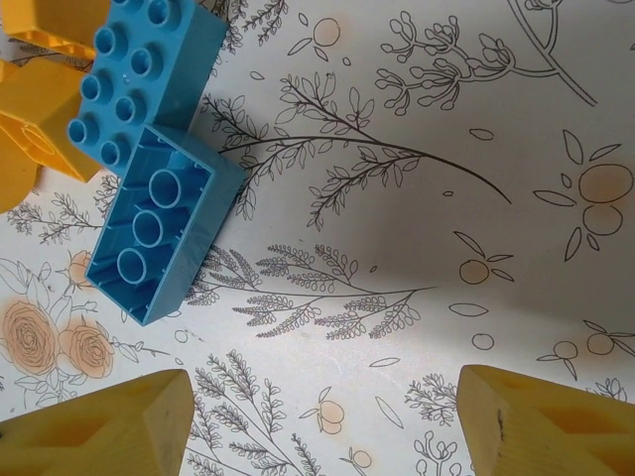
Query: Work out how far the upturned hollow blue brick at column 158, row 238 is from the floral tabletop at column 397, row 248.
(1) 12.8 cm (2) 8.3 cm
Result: (2) 8.3 cm
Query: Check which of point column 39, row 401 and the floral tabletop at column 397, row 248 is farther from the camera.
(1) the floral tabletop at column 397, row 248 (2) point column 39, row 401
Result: (2) point column 39, row 401
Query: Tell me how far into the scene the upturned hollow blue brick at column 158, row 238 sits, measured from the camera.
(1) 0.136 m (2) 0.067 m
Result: (1) 0.136 m
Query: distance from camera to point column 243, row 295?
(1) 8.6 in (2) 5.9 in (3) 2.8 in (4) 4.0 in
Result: (2) 5.9 in
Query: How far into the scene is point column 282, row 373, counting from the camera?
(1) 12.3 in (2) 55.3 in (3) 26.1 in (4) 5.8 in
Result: (4) 5.8 in
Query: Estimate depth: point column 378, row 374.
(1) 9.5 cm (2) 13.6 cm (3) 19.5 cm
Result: (2) 13.6 cm
